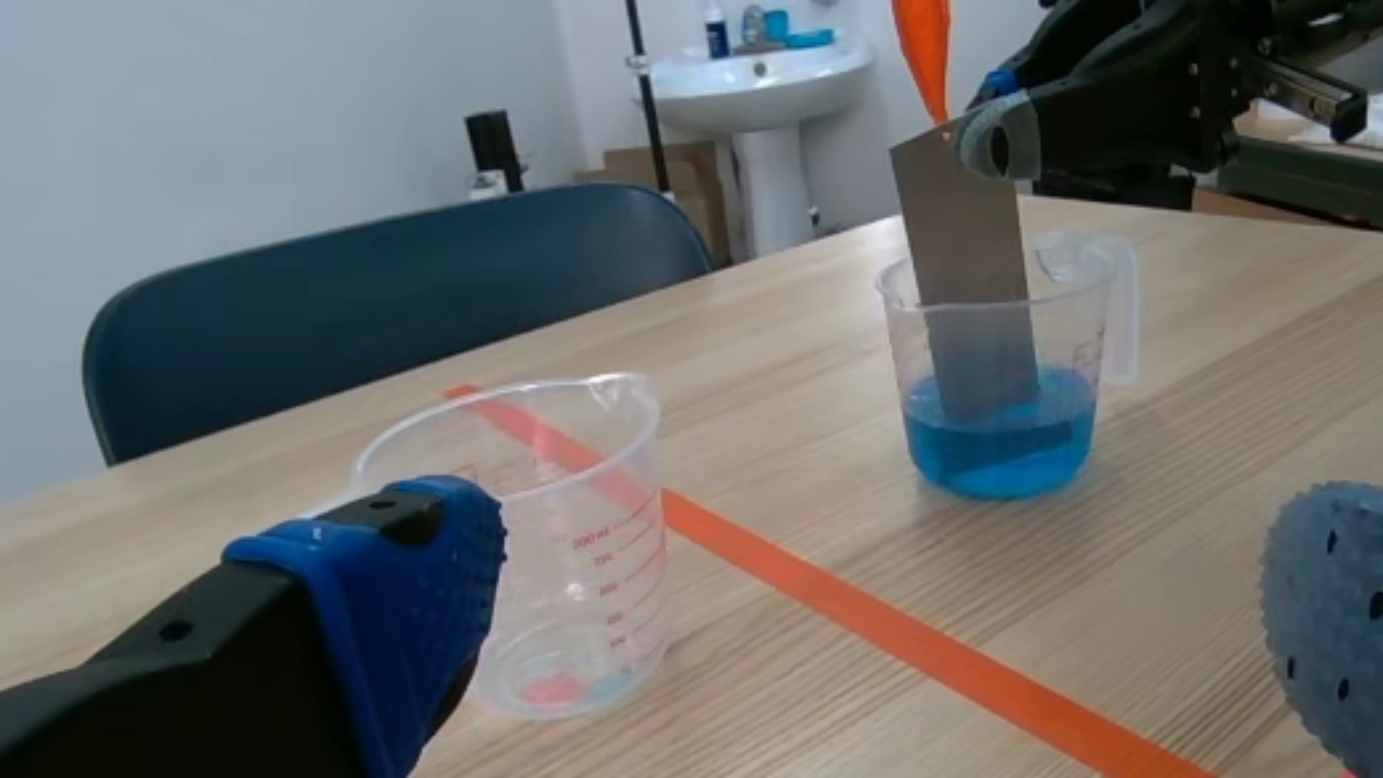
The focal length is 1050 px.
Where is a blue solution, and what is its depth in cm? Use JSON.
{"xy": [1025, 450], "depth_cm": 41.1}
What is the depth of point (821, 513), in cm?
43.8
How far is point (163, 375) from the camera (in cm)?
65.2
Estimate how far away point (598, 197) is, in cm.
79.1
